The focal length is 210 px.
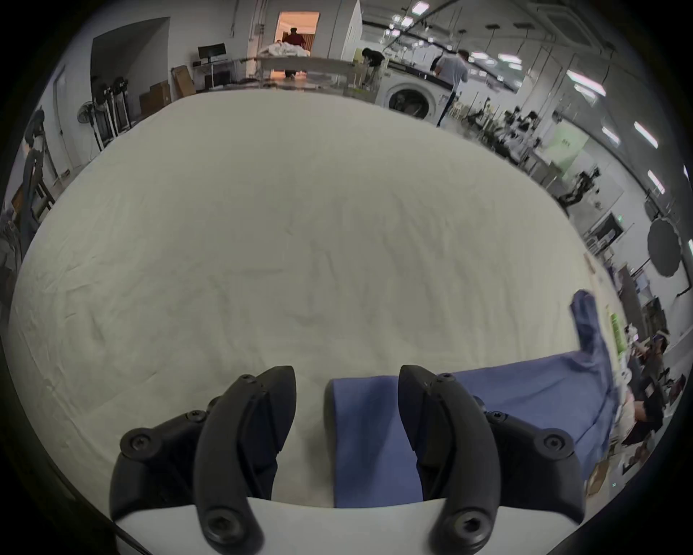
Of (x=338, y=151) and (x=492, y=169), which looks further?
(x=492, y=169)

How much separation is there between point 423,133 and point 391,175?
369 millimetres

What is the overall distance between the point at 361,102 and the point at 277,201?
2.183 ft

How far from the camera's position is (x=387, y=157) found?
305 mm

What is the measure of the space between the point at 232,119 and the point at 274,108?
11.5cm

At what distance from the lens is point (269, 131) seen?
0.949 ft

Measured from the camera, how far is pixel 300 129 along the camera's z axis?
31.2 cm

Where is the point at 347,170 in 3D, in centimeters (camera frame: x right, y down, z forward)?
(0.1, -14.6, 25.4)

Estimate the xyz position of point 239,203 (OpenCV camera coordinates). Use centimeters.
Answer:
(-11.9, -8.3, 19.7)

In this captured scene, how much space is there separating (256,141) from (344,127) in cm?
19.1

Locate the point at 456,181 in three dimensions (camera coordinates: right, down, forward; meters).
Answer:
(0.208, -0.182, 0.324)

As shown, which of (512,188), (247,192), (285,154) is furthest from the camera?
(512,188)

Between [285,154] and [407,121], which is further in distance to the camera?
[407,121]

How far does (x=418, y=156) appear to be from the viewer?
343 mm

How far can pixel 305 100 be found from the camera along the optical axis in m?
0.453

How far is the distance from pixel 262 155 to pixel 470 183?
1.257 feet

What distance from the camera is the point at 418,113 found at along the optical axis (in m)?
1.358

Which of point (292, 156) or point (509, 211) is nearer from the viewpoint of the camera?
point (292, 156)

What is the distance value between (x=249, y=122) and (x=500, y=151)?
16.259 feet

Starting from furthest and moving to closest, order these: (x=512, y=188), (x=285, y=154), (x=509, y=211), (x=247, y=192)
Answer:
(x=512, y=188) → (x=509, y=211) → (x=285, y=154) → (x=247, y=192)

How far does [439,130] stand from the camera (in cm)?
57.2

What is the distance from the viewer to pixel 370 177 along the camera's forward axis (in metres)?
0.257

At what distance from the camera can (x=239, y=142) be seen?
256 millimetres
